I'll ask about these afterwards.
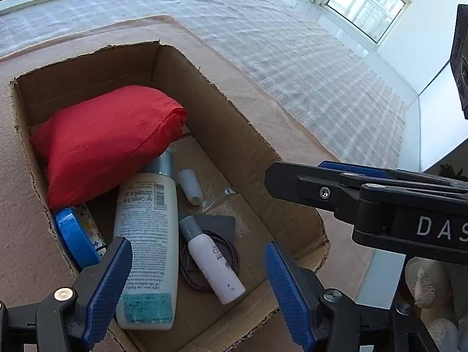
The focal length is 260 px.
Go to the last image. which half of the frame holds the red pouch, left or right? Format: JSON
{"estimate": "left"}

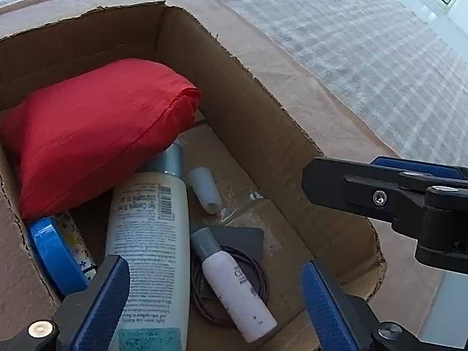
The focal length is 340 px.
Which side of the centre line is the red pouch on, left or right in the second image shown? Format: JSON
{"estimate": "left"}

